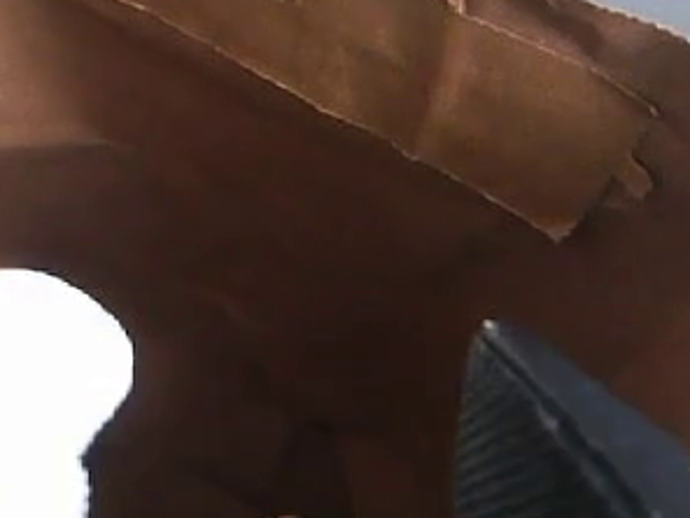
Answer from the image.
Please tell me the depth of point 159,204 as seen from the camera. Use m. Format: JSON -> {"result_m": 0.330}
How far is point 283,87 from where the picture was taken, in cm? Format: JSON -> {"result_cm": 24.9}
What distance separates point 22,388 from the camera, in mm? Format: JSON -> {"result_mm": 116}
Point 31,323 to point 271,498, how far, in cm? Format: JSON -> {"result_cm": 28.9}
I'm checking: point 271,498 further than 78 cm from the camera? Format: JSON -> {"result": false}
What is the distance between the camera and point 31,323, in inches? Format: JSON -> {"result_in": 4.7}
